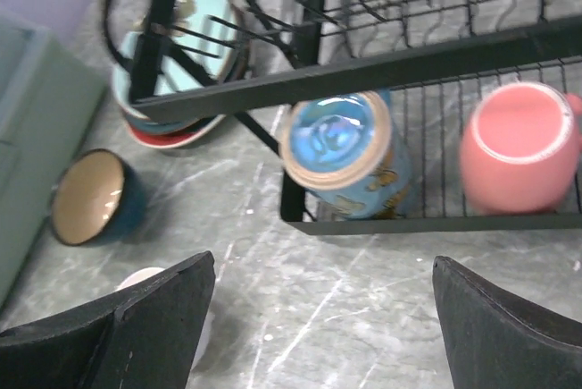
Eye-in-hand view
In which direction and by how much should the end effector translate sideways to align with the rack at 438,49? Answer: Right by 43 mm.
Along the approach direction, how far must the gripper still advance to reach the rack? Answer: 53 mm.
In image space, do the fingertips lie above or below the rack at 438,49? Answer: Below.
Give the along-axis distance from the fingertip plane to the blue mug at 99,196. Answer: 246 mm.
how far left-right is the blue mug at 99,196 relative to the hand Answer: Left by 294 mm.
